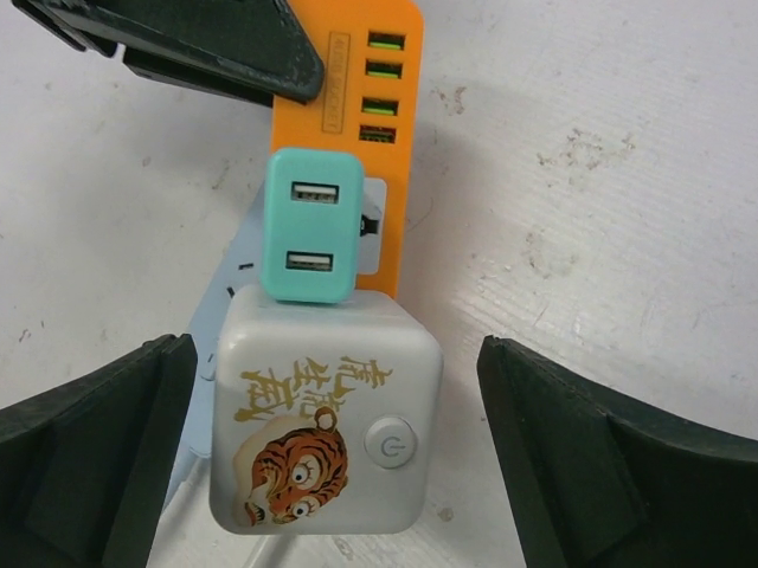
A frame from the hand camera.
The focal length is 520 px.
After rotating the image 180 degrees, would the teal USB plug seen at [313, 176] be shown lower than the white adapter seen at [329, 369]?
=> yes
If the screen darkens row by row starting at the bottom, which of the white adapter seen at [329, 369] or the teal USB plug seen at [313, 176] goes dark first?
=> the white adapter
